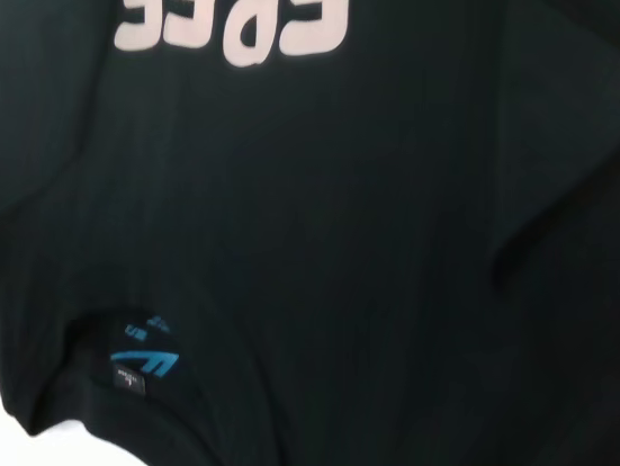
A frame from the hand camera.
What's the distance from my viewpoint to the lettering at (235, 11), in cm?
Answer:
Estimated at 30.1 cm.
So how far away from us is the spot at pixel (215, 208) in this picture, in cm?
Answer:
Its depth is about 29.7 cm.
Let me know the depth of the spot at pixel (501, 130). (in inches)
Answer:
It's roughly 8.2 in from the lens.
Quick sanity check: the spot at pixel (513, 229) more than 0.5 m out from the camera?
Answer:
No
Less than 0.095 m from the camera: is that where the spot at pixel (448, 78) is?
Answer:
No
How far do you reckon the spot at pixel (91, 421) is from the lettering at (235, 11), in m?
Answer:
It comes to 0.203 m.
